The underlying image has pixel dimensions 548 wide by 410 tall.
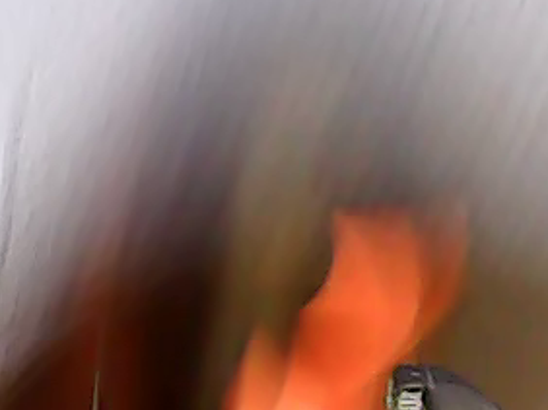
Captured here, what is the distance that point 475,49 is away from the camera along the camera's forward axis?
9.39 inches

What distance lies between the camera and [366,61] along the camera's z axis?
242 millimetres

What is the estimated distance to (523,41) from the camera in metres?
0.24

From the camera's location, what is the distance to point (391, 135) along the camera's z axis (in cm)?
24.3

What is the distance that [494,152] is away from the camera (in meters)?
0.24

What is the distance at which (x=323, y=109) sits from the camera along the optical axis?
0.24 meters

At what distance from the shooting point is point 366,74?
9.53 inches
